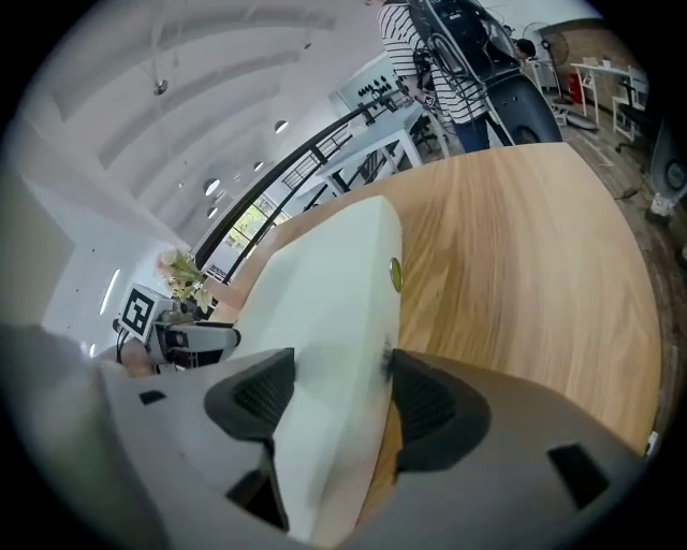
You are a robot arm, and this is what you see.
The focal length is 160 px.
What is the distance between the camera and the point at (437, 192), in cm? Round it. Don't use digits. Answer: Twenty centimetres
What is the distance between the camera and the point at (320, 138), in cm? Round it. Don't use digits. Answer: One hundred twenty-nine centimetres
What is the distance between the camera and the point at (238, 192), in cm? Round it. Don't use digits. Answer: Six hundred twenty centimetres
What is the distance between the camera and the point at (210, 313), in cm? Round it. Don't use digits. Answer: One hundred eighty-eight centimetres
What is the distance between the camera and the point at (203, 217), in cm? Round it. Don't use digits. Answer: Five hundred twenty centimetres
